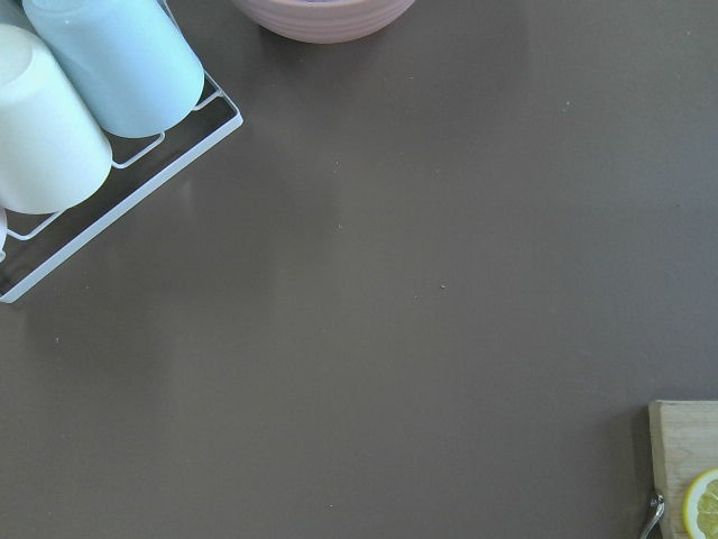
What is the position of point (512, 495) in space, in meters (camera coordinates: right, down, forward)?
(0.105, 0.154, 0.360)

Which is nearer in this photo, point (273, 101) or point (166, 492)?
point (166, 492)

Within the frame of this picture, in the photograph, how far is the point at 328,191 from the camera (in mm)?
403

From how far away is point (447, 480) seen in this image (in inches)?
14.25

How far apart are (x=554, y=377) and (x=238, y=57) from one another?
350 mm

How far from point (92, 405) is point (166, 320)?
3.06 inches

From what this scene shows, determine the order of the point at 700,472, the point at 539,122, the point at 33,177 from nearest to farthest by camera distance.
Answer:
the point at 33,177 → the point at 700,472 → the point at 539,122

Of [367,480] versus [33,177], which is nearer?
[33,177]

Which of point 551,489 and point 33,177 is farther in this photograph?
point 551,489

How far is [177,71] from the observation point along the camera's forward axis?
30.5 centimetres

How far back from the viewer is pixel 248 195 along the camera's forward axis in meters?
0.402

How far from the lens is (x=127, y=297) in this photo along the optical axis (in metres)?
0.387

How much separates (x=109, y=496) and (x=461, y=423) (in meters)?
0.250

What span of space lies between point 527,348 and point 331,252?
161mm

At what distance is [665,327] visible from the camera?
1.259 ft

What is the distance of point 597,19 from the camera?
1.425ft

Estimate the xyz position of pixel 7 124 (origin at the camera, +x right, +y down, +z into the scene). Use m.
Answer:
(-0.176, -0.074, 0.259)

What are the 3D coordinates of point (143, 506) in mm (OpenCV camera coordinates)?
(-149, 161, 358)

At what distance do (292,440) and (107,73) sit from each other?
25.7 cm

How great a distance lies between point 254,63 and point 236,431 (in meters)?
0.288

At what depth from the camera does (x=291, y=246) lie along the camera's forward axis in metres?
0.395

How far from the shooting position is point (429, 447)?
1.202 ft

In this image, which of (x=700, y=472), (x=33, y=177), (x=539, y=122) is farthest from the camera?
(x=539, y=122)
